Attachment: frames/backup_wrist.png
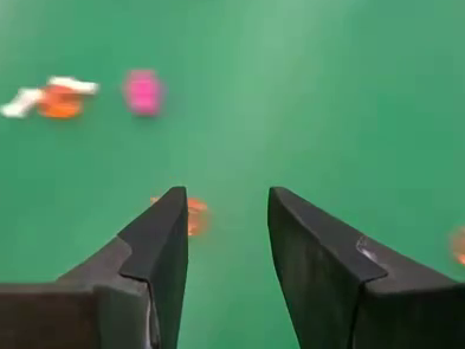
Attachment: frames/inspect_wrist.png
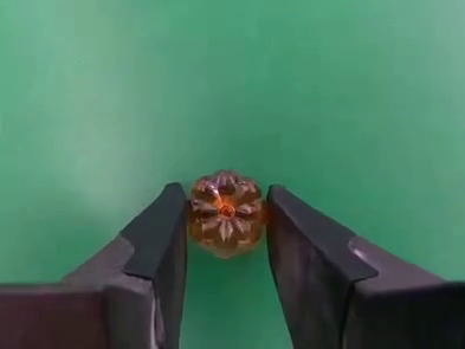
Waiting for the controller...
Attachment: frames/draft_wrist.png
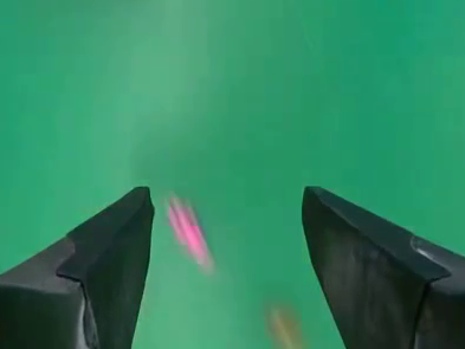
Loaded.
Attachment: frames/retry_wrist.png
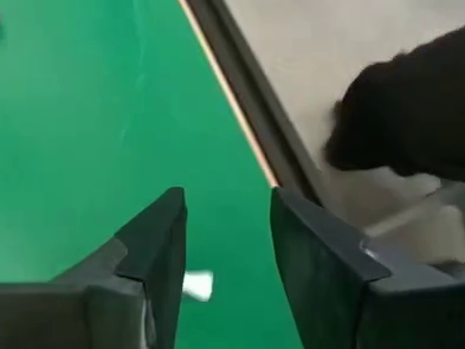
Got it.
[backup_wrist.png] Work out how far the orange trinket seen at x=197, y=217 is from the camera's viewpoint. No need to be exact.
21 centimetres.

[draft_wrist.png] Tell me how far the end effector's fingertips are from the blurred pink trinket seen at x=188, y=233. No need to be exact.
16 centimetres.

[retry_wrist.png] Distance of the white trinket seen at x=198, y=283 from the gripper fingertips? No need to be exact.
6 centimetres.

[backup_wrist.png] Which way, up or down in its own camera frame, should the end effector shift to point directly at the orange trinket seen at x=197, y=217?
Down.

